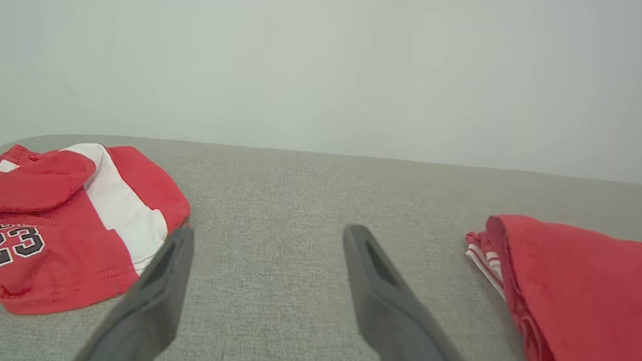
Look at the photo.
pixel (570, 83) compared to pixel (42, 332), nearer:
pixel (42, 332)
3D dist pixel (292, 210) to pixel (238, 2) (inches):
15.2
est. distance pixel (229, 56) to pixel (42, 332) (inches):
19.8
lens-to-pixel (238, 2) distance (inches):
22.7
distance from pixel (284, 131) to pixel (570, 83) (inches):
19.1
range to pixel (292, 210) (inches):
13.4
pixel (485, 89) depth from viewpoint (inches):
27.1
